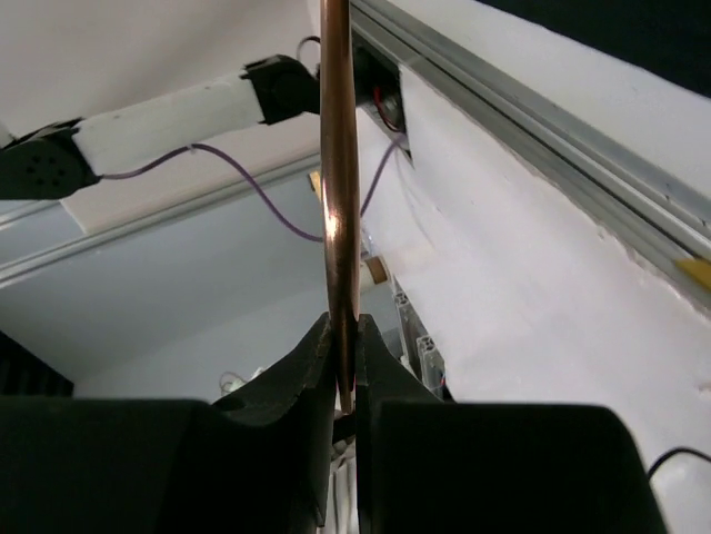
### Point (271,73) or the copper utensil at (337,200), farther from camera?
point (271,73)

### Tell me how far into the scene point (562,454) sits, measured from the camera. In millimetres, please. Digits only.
31

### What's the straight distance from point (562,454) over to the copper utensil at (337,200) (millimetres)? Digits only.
88

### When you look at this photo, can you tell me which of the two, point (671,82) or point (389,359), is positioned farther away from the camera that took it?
point (671,82)

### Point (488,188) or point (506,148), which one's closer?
point (506,148)

